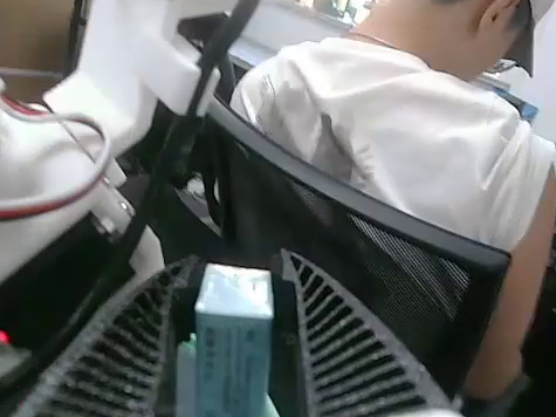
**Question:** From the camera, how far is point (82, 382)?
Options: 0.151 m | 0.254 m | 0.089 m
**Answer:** 0.089 m

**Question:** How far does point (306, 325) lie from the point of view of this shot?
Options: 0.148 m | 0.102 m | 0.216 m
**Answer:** 0.102 m

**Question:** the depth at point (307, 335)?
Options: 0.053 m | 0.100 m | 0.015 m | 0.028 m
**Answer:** 0.100 m

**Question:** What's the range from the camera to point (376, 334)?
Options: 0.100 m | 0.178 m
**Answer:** 0.100 m

